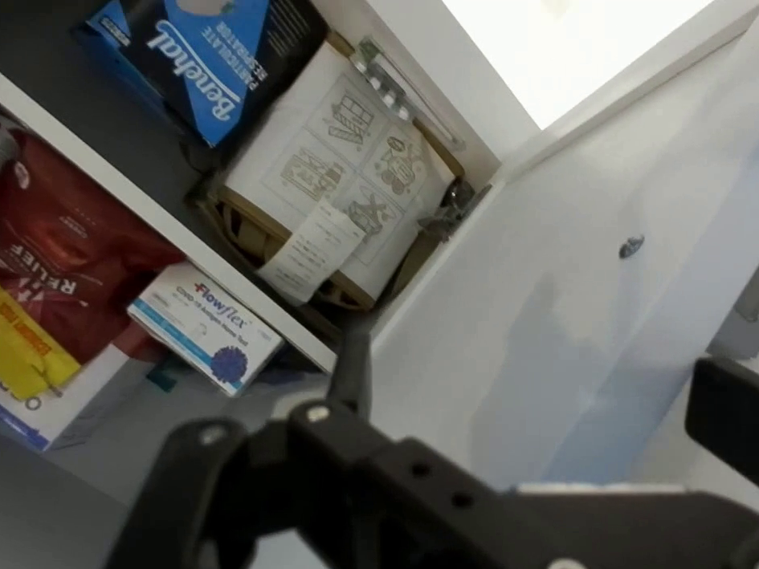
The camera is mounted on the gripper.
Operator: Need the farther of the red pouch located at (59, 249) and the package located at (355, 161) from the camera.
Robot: The package.
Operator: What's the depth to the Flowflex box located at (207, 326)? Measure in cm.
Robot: Approximately 50.4 cm.
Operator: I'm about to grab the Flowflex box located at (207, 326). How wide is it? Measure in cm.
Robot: Approximately 6.5 cm.
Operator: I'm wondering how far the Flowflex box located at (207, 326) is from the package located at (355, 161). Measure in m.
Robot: Approximately 0.205 m.
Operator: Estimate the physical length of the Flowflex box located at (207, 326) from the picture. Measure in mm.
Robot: Approximately 117 mm.
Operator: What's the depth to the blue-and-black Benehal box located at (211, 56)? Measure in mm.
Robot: Approximately 507 mm.
